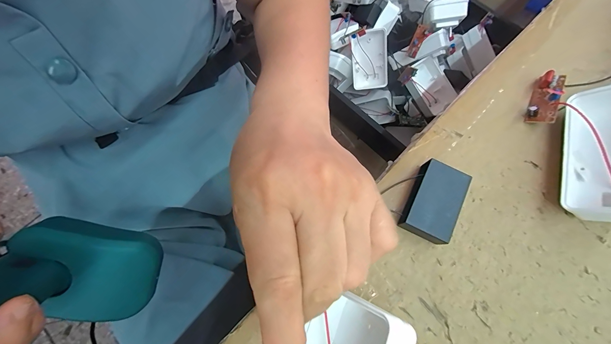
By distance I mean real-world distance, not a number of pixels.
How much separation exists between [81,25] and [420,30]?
0.400m

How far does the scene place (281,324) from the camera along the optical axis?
0.310 feet

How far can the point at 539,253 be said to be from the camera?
0.565 ft

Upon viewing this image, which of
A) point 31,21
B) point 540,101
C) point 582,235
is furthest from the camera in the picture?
point 540,101

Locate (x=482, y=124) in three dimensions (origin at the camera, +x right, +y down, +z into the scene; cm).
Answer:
(13.5, -3.6, 19.9)

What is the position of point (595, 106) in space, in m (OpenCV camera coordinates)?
(0.204, -0.046, 0.184)

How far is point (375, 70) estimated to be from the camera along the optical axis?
45.2cm

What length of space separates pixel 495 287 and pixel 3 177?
163.7cm

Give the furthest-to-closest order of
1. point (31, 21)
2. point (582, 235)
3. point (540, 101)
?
point (540, 101), point (582, 235), point (31, 21)

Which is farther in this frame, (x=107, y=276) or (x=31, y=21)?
(x=107, y=276)

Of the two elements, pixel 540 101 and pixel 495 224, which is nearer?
pixel 495 224

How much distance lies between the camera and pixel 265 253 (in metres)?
0.095

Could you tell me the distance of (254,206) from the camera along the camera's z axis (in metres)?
0.100

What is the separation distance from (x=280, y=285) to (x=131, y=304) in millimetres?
169

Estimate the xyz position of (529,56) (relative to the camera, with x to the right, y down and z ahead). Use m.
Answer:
(0.188, -0.097, 0.220)

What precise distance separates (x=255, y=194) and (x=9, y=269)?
0.573 ft

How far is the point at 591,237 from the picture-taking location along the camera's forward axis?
17.5 centimetres

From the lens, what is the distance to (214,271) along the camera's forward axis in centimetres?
38.5

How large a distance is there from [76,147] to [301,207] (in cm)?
26.8

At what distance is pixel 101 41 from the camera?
0.523 feet

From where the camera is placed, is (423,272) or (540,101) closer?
(423,272)

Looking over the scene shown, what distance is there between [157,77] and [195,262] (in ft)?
0.883

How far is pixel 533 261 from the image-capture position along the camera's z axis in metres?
0.171
